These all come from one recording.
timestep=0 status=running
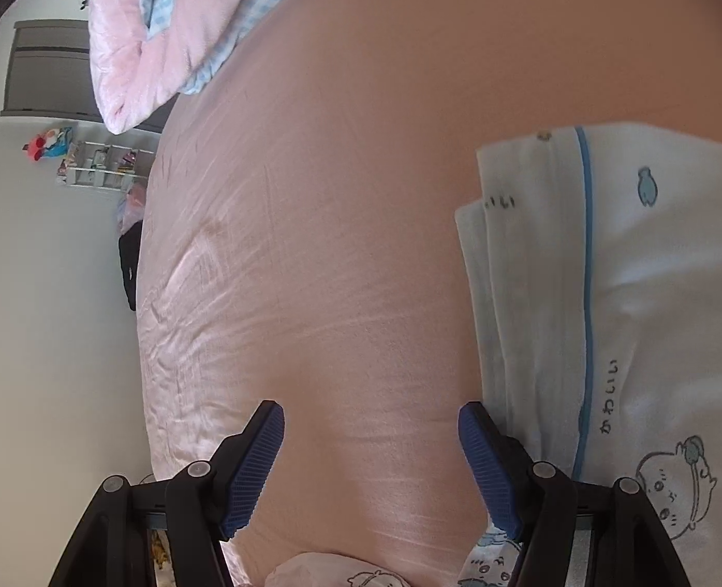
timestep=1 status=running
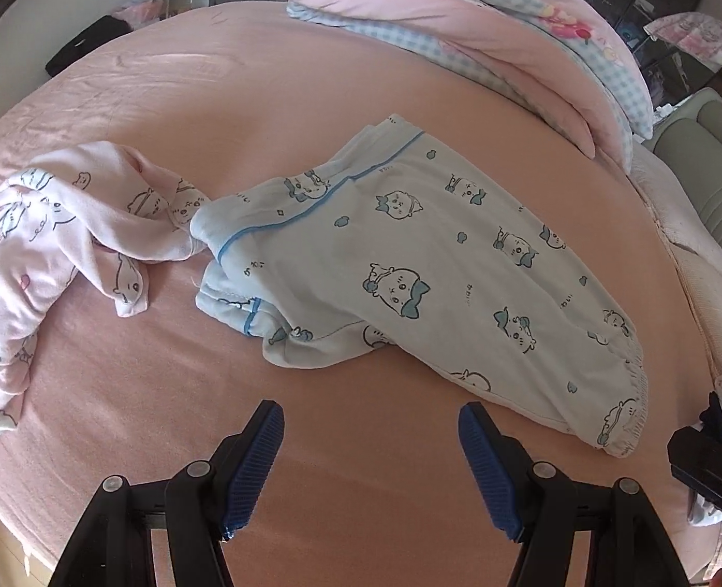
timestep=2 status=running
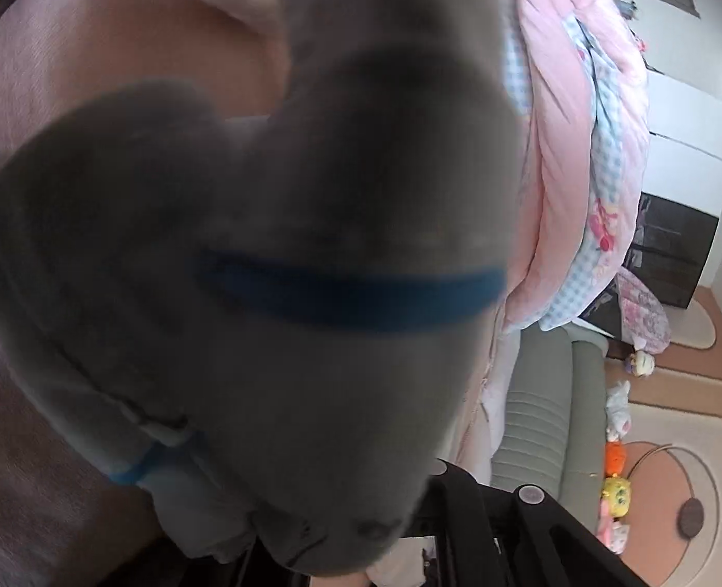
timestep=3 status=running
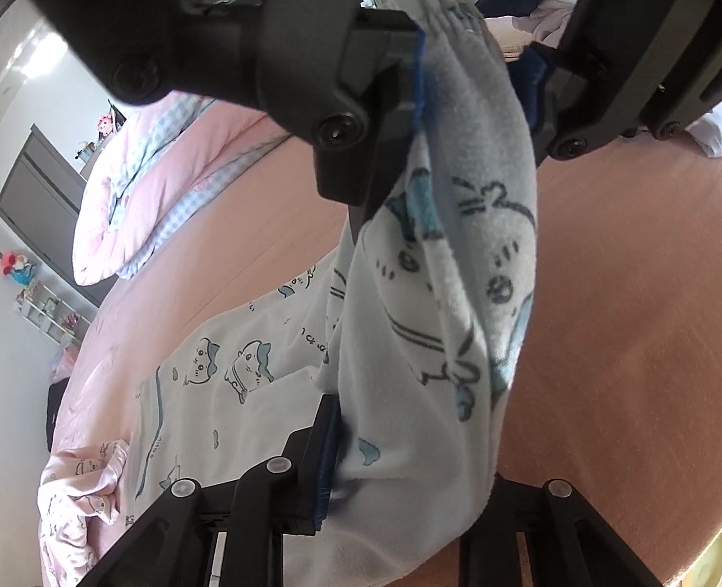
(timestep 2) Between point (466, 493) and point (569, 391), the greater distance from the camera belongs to point (569, 391).
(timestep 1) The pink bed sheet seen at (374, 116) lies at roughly 34.9 cm from the camera.
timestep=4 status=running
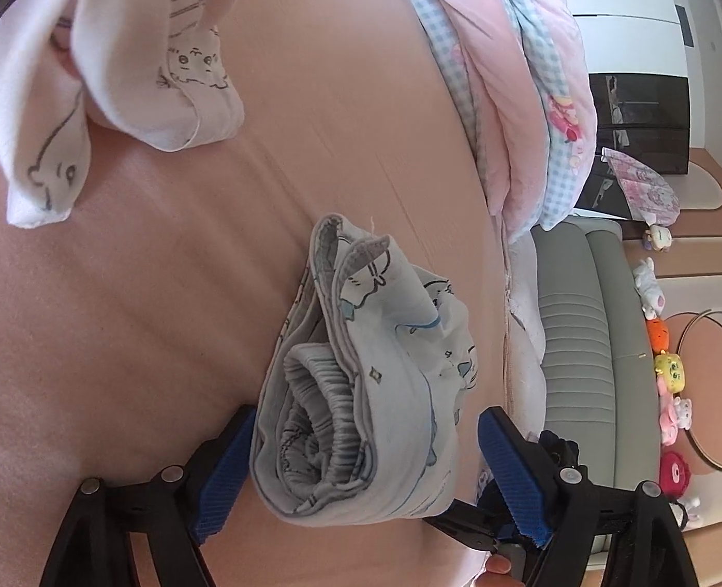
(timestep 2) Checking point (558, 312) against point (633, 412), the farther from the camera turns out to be point (633, 412).
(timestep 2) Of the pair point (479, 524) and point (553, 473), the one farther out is point (553, 473).
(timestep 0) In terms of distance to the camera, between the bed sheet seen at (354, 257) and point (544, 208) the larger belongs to the bed sheet seen at (354, 257).
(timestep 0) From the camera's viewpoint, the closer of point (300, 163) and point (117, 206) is point (300, 163).
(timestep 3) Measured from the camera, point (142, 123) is 57.6 cm away.
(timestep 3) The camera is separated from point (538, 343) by 12.7 cm.
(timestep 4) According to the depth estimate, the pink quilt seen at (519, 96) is 49.1 cm from the camera.
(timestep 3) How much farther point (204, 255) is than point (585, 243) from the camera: 32.1 cm.
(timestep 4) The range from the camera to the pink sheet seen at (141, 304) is 8.3 cm.
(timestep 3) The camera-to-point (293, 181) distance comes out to 44.1 cm.
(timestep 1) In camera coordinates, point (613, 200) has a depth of 45.3 cm.
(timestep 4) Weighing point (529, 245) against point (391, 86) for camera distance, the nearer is point (391, 86).
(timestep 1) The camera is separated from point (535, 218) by 27.9 cm.
